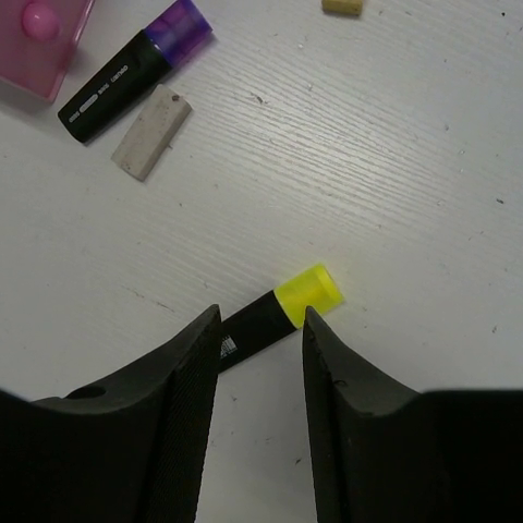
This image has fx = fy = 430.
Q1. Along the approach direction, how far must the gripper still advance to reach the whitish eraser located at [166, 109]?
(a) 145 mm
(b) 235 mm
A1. (a)

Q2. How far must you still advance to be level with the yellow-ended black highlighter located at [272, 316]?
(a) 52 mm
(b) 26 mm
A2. (a)

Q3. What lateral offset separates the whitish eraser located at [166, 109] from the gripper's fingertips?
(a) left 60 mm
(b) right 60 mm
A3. (a)

